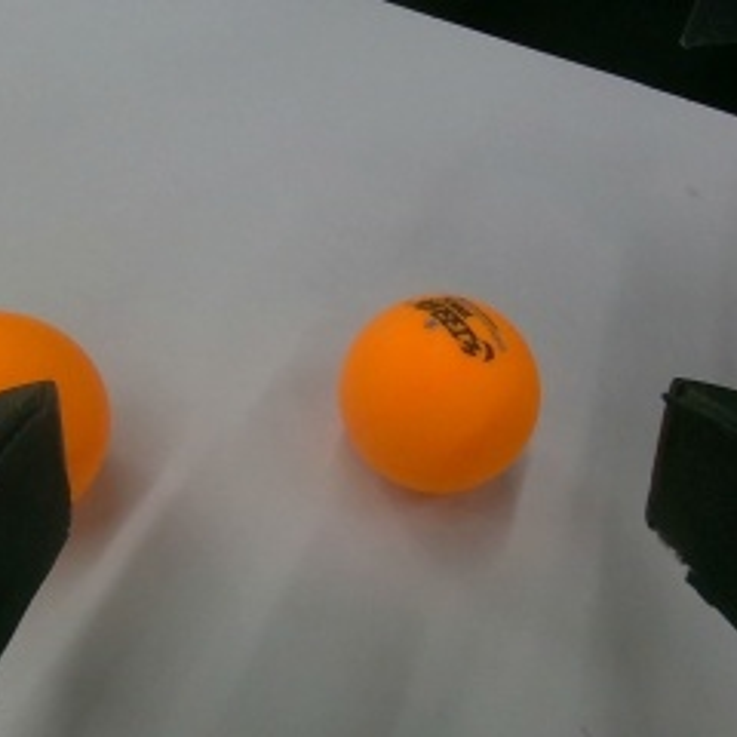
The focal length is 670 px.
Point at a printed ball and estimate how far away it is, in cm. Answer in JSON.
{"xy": [437, 394], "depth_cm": 11.9}
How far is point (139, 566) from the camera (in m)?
0.126
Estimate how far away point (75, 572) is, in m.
0.124
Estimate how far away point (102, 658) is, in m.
0.115
